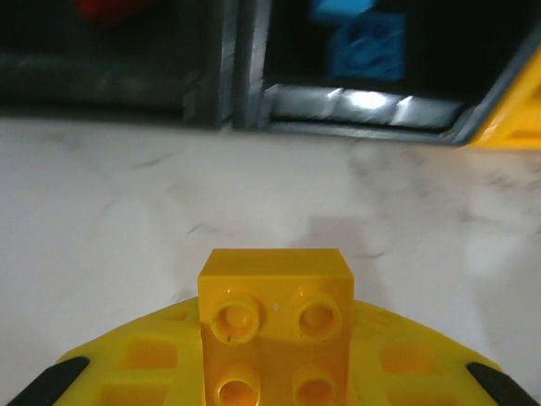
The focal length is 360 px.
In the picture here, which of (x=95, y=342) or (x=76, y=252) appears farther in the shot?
(x=76, y=252)

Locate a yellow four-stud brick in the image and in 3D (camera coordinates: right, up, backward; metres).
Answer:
(276, 298), at (0.001, -0.019, -0.073)

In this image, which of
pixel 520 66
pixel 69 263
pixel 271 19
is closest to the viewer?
pixel 271 19

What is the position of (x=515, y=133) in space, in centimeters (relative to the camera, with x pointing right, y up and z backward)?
(12.2, 3.5, -17.8)

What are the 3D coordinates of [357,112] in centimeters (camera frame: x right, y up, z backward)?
(3.9, 4.1, -16.1)

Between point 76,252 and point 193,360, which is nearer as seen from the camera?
point 193,360

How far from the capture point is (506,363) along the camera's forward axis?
217mm

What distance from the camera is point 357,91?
0.15 m

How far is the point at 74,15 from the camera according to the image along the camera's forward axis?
0.17 meters

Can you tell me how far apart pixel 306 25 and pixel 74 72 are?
10.7 cm

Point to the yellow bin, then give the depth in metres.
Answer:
[528,118], 0.172 metres

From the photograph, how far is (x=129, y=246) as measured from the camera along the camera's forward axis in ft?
0.58

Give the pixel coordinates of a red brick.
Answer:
(117,0)

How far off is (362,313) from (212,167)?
124 millimetres

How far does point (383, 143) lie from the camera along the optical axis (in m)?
0.20

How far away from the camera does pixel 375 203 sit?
0.665 feet

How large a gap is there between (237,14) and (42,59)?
0.07 metres

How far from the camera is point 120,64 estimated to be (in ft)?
0.45

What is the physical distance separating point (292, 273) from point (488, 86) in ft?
0.46

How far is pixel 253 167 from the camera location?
0.19 m
